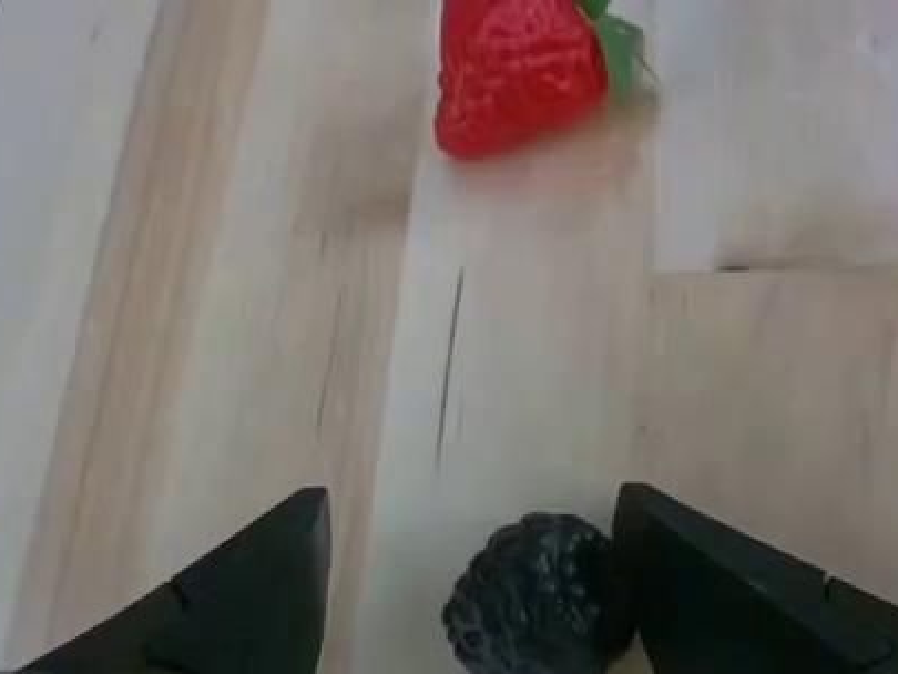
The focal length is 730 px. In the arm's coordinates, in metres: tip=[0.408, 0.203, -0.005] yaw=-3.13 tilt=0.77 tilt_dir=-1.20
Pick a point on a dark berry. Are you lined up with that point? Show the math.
Dark berry: pixel (539, 599)
Spot straight below the gripper: (498, 519)
Offset right in the image ≈ 0.007 m
Offset up in the image ≈ -0.012 m
Image right, in the arm's axes = (cos(yaw), sin(yaw)) = (cos(-3.13), sin(-3.13)) = (-1.000, -0.012)
Image up, in the arm's axes = (-sin(yaw), cos(yaw)) = (0.012, -1.000)
Move = offset right × image right + offset up × image up = 0.007 × (-1.000, -0.012) + (-0.012) × (0.012, -1.000) = (-0.007, 0.012) m
New position = tip + move = (0.408, 0.203) + (-0.007, 0.012) = (0.401, 0.215) m
Distance to move = √((-0.007)² + 0.012²) = 0.014 m
Lined up (within 0.02 m)? 0.014 < 0.02, so yes
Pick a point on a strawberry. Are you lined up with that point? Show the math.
Strawberry: pixel (522, 72)
Spot straight below the gripper: (498, 519)
Offset right in the image ≈ 0.009 m
Offset up in the image ≈ 0.074 m
Image right, in the arm's axes = (cos(yaw), sin(yaw)) = (cos(-3.13), sin(-3.13)) = (-1.000, -0.012)
Image up, in the arm's axes = (-sin(yaw), cos(yaw)) = (0.012, -1.000)
Move = offset right × image right + offset up × image up = 0.009 × (-1.000, -0.012) + 0.074 × (0.012, -1.000) = (-0.008, -0.074) m
New position = tip + move = (0.408, 0.203) + (-0.008, -0.074) = (0.400, 0.129) m
Distance to move = √((-0.008)² + (-0.074)²) = 0.074 m
Lined up (within 0.02 m)? 0.074 ≥ 0.02, so no
